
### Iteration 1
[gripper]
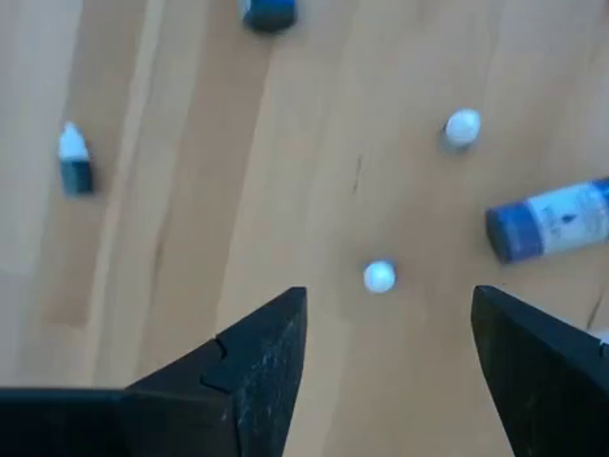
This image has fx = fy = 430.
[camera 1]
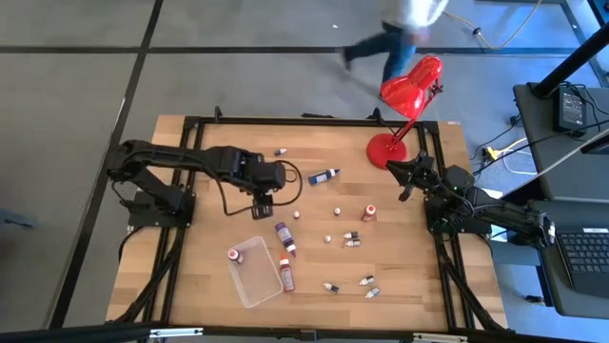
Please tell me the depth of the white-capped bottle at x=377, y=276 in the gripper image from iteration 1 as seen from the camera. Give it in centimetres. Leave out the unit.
24.9

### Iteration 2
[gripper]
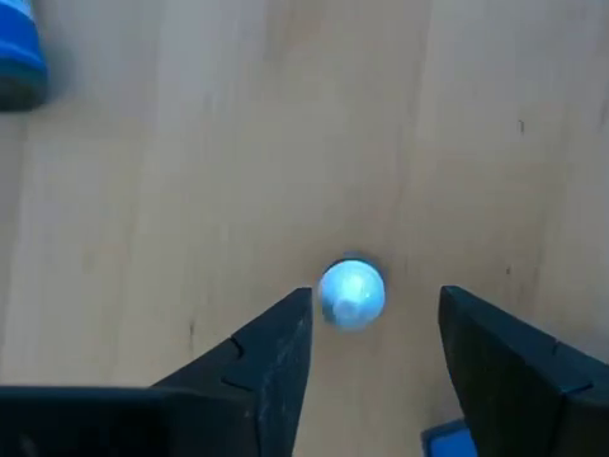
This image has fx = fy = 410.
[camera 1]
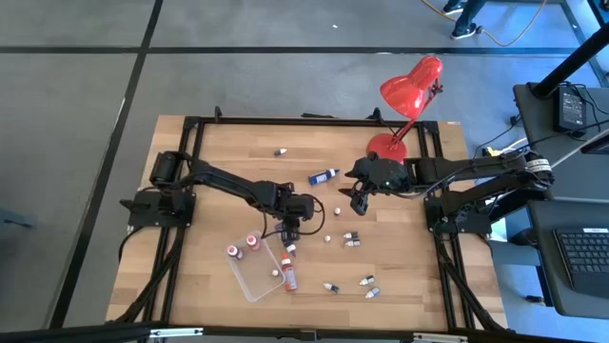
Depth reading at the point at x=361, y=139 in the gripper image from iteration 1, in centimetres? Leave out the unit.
27.6
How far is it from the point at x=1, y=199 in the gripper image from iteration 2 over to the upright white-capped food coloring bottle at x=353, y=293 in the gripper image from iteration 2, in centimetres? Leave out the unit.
14.1

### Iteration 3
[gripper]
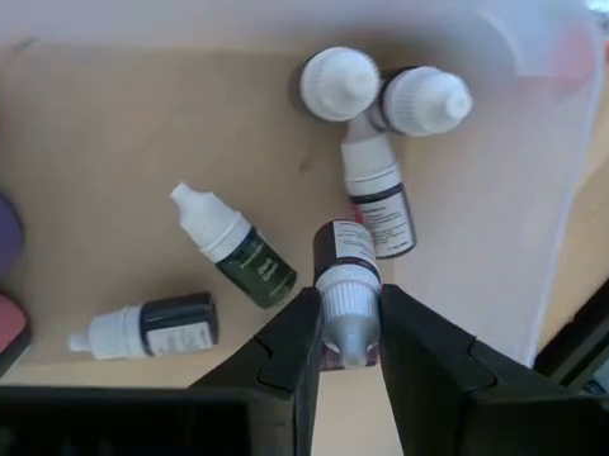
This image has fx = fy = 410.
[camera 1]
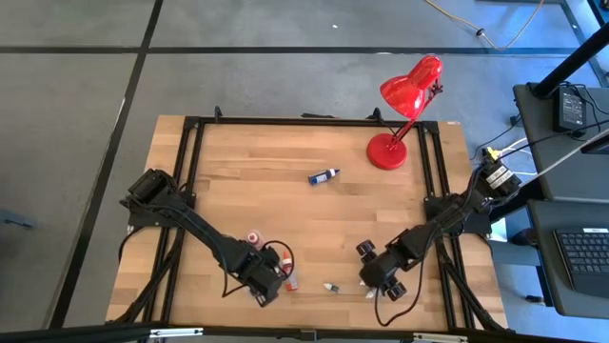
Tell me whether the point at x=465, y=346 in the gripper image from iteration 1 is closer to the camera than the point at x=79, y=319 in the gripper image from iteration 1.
Yes
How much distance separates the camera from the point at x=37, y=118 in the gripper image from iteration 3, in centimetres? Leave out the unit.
12.2
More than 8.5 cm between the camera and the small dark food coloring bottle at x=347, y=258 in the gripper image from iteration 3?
Yes
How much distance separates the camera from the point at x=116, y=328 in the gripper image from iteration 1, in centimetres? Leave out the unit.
31.2
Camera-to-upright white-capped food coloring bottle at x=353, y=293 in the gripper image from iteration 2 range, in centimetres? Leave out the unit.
10.0
